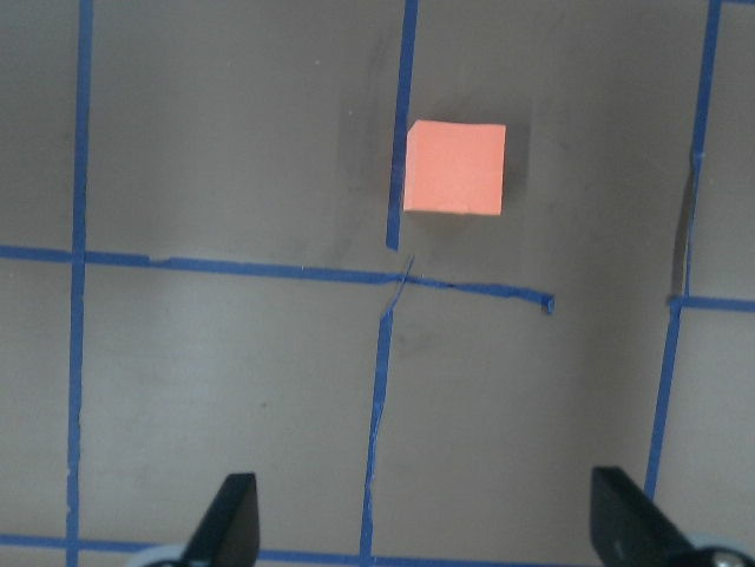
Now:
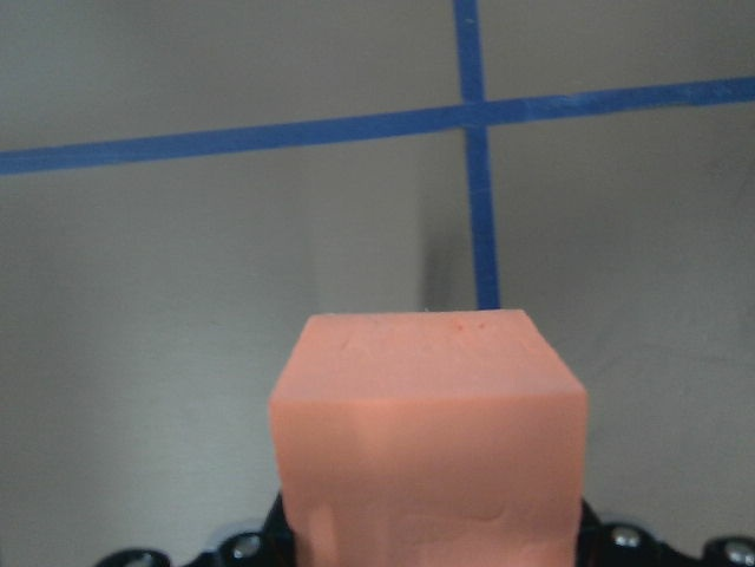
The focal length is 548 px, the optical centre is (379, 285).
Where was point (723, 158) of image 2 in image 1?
[541, 18]
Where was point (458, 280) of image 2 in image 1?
[389, 61]
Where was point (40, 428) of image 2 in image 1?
[129, 108]
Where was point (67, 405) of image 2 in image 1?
[148, 97]
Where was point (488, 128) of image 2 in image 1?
out of view
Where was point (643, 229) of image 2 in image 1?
[493, 50]
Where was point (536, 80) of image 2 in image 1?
out of view
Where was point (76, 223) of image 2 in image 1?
out of view
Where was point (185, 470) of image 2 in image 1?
[214, 148]
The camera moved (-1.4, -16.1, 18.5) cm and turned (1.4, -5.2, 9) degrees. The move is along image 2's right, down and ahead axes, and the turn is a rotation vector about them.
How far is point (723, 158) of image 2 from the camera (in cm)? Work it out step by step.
Match in image 1: (541, 18)
Lens distortion: small
With the camera's turn undone = (541, 18) rotated by (-1.4, 5.2, -9) degrees = (550, 1)
Disparity in x = 550 - 723 = -173 px
Pixels from centre = 550 - 379 = 171 px
Depth = (focal length · move right - pixels from centre · move ahead) / disparity = (548 · (-1.4) - 171 · 18.5) / (-173) = (-767.2 - 3163.5) / (-173) = -3930.7 / (-173) = 22.7 cm
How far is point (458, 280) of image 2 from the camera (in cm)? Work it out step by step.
Match in image 1: (389, 61)
Lens distortion: small
With the camera's turn undone = (389, 61) rotated by (-1.4, 5.2, -9) degrees = (404, 73)
Disparity in y = 73 - 280 = -207 px
Pixels from centre = 73 - 285 = -212 px
Depth = (focal length · move down - pixels from centre · move ahead) / disparity = (548 · (-16.1) - (-212) · 18.5) / (-207) = (-8822.8 - (-3922)) / (-207) = -4900.8 / (-207) = 23.7 cm
